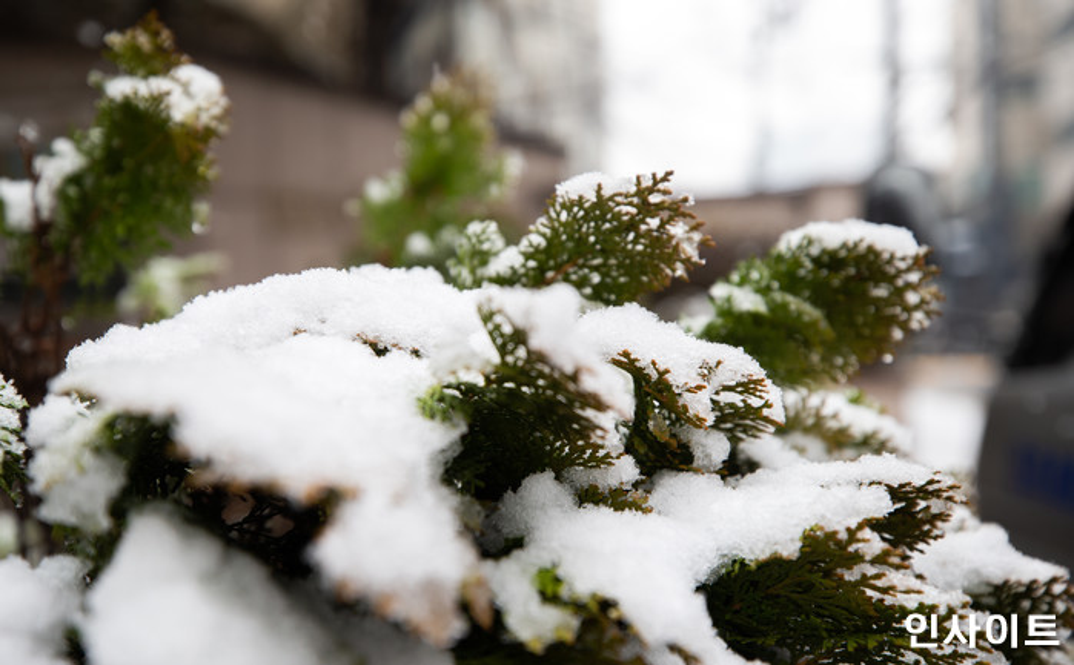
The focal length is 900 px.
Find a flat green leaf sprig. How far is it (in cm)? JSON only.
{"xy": [593, 240], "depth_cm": 28.6}
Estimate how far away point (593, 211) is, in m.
0.281
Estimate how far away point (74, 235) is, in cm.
37.6
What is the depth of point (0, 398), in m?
0.255
